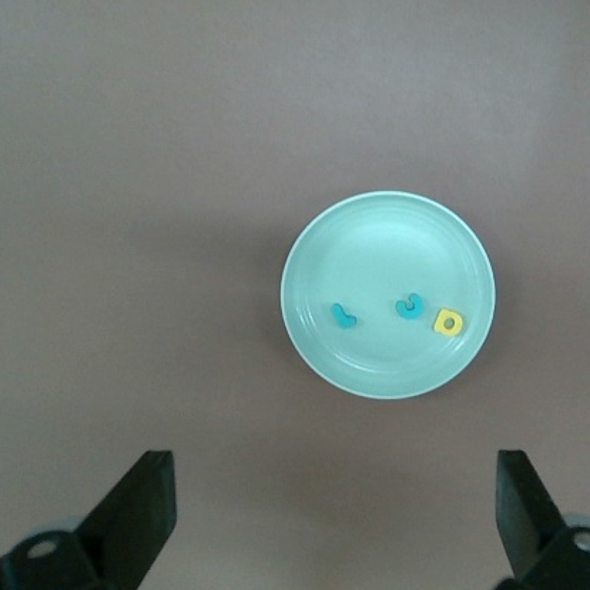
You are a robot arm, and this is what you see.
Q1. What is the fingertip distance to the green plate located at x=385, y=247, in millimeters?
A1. Something like 366 mm.

